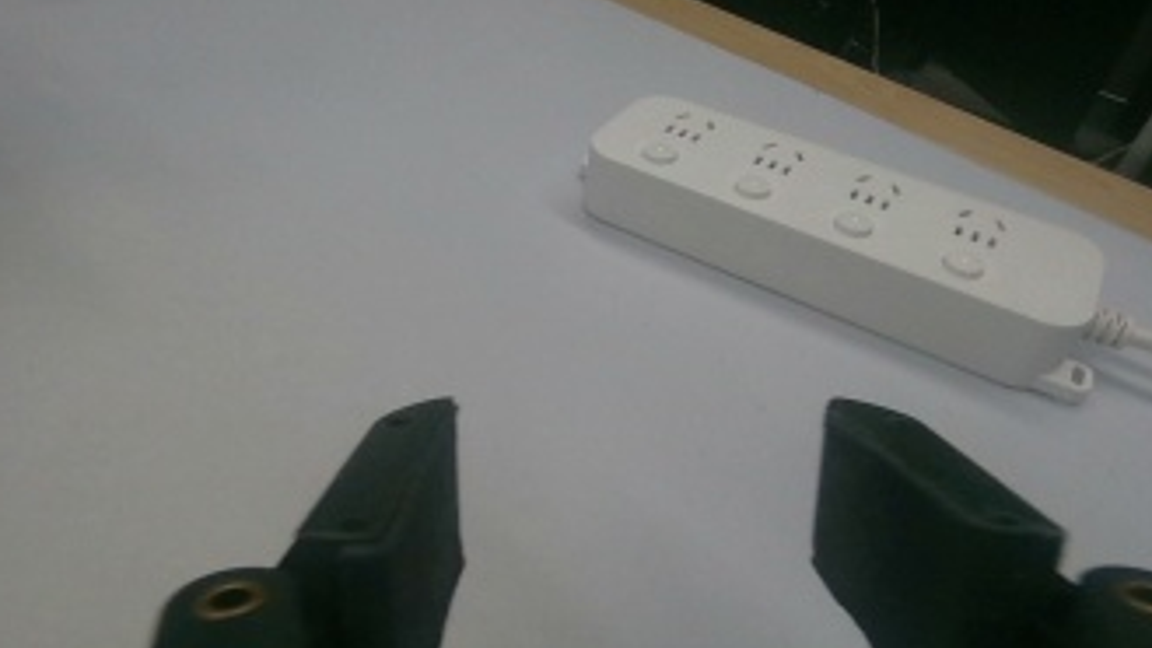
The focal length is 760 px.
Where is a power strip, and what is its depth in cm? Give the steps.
Position in the image: (968, 278)
Edge pixels: (589, 151), (1084, 324)
Apparent size = sqrt((1084 - 589)^2 + (324 - 151)^2) = 524 px
Actual size: about 19.2 cm
Depth = focal length * actual size / apparent size = 760 * 19.2 / 524 = 27.8 cm
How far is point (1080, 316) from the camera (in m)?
0.261
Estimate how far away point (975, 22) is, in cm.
168.7
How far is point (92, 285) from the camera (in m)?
0.284
